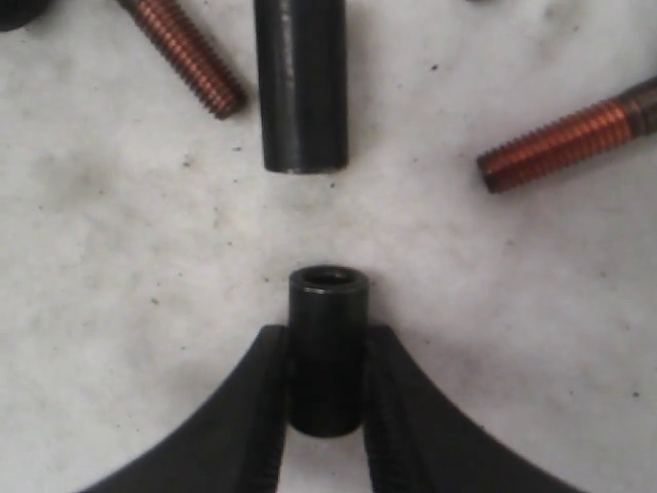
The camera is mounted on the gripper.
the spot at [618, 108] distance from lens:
9.4 centimetres
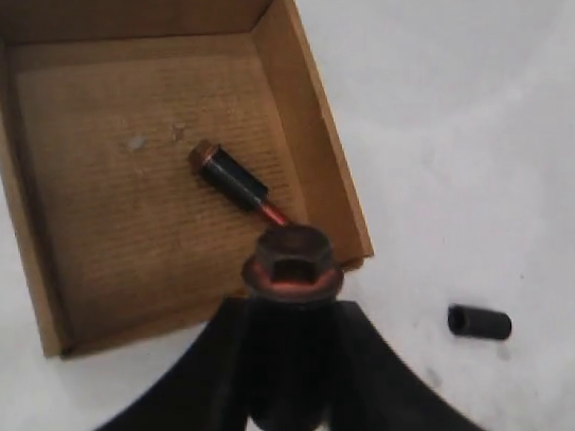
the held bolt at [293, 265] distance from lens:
10.1 centimetres
